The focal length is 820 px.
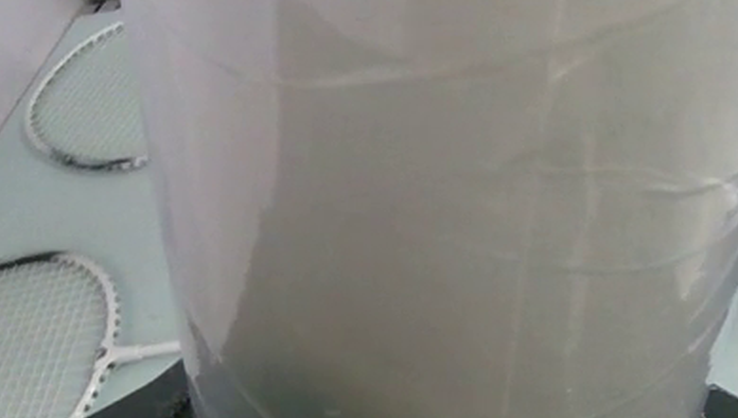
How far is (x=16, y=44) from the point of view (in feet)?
2.685

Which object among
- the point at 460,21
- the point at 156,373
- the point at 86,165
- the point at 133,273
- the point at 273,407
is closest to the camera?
the point at 460,21

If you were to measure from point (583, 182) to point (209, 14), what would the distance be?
0.030 meters

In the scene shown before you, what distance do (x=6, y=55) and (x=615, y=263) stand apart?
0.841 metres

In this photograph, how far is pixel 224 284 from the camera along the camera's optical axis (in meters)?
0.072

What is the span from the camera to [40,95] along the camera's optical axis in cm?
76.9

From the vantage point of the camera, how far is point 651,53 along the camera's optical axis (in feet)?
0.180

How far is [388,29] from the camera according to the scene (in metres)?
0.055

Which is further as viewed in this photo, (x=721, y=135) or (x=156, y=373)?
(x=156, y=373)

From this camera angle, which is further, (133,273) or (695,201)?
(133,273)

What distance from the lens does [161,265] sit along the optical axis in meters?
0.561

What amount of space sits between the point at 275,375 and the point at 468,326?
1.9 cm

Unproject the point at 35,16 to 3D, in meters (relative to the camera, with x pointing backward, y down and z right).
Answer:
(-0.843, -0.190, -0.326)

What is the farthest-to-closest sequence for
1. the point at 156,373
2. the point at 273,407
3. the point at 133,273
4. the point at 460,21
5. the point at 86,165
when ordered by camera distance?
1. the point at 86,165
2. the point at 133,273
3. the point at 156,373
4. the point at 273,407
5. the point at 460,21

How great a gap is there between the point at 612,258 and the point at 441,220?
0.047 ft

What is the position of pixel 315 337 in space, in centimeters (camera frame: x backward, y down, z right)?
(-6.8, 1.1, -0.4)

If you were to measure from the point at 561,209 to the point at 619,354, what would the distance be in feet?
0.054

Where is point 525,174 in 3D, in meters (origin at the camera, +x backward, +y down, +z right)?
(-0.058, -0.002, 0.011)

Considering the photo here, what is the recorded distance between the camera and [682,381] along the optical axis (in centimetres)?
7.5

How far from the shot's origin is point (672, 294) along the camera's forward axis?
6.7 cm

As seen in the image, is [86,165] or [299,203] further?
[86,165]

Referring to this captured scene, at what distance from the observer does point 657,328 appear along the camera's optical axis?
6.8cm
